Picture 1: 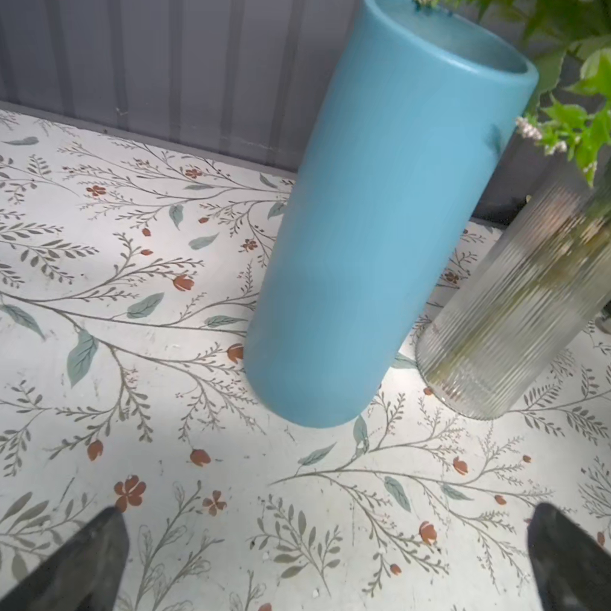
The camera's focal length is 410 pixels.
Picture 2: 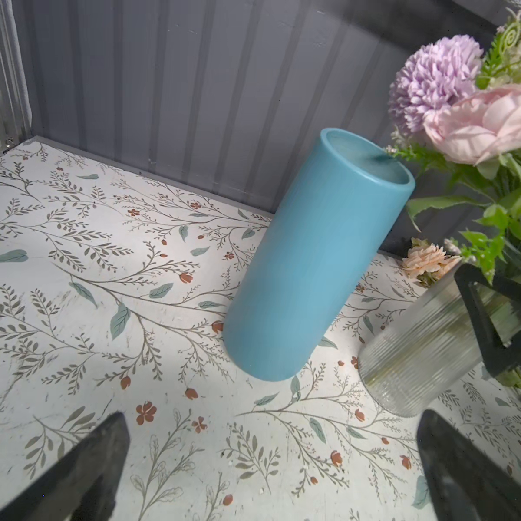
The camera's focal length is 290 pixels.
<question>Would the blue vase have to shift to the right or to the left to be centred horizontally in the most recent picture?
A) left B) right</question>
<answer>A)</answer>
